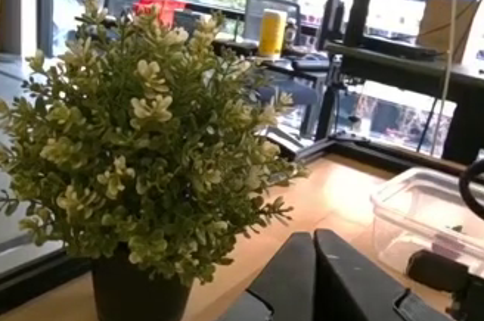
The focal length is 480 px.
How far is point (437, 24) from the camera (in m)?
1.245
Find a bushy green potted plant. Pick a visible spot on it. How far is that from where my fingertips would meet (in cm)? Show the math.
Where the fingertips would meet: at (311, 255), depth ≈ 11.0 cm
Bushy green potted plant: at (137, 167), depth ≈ 24.8 cm
Ahead = object depth − fingertip depth = 24.8 − 11.0 = 13.8 cm
Right of the fingertips ≈ -7.7 cm
Down from the fingertips ≈ -2.1 cm
Total distance = √(ahead² + right² + down²) = √(13.8² + (-7.7)² + (-2.1)²) = 15.9 cm
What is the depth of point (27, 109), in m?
0.263
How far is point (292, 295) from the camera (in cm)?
7.3
